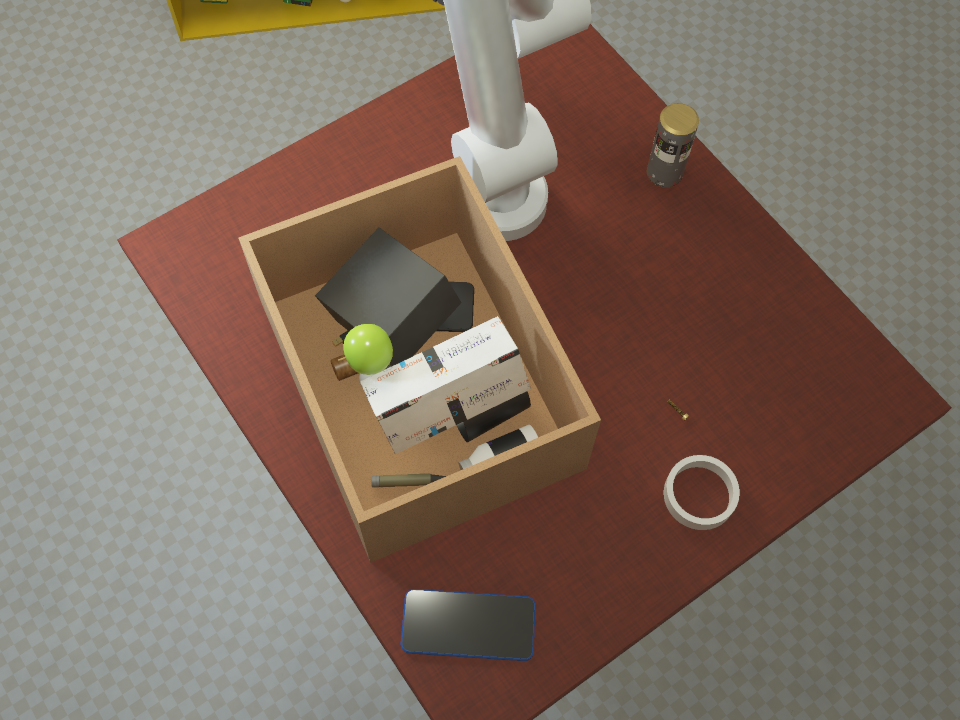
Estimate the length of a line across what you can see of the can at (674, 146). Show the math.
Actual span ≈ 5.1 cm
Endpoints: (654, 141), (690, 150)
Span in pixels = sqrt((690 - 654)^2 + (150 - 141)^2) = 37 px
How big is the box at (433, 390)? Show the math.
Actual span ≈ 18.4 cm
Endpoints: (377, 417), (518, 351)
Span in pixels = sqrt((518 - 377)^2 + (417 - 351)^2) = 156 px
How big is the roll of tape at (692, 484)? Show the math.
Actual span ≈ 9.2 cm
Endpoints: (674, 466), (727, 518)
Span in pixels = sqrt((727 - 674)^2 + (518 - 466)^2) = 74 px
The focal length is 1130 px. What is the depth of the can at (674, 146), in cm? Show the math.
Distance from the camera = focal length * actual span / span in pixels = 1130 * 5.1 / 37 = 155.8 cm
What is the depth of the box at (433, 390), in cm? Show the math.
Distance from the camera = focal length * actual span / span in pixels = 1130 * 18.4 / 156 = 133.3 cm
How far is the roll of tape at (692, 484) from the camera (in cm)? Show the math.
Distance from the camera = focal length * actual span / span in pixels = 1130 * 9.2 / 74 = 140.5 cm
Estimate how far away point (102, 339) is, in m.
2.333
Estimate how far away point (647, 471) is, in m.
1.454
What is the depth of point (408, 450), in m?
1.459
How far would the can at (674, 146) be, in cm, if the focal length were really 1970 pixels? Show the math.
Distance from the camera = focal length * actual span / span in pixels = 1970 * 5.1 / 37 = 271.5 cm
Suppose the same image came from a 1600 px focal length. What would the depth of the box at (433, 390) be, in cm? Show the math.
Distance from the camera = focal length * actual span / span in pixels = 1600 * 18.4 / 156 = 188.7 cm
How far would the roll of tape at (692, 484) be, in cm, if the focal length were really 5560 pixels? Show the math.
Distance from the camera = focal length * actual span / span in pixels = 5560 * 9.2 / 74 = 691.2 cm
